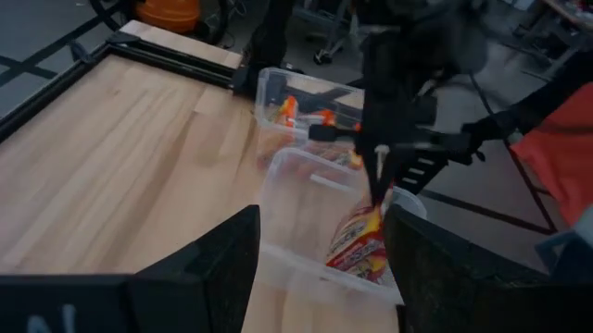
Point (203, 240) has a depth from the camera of 7.6 cm.
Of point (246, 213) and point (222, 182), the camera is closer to point (246, 213).
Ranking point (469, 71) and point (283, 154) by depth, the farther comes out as point (283, 154).
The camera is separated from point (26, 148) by 50.8 cm.
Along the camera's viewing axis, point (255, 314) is 44.8 cm out.
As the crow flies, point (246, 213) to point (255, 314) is 41.0 cm.
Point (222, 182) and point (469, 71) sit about 44.5 cm from each other.
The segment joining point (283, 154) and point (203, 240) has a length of 40.5 cm.
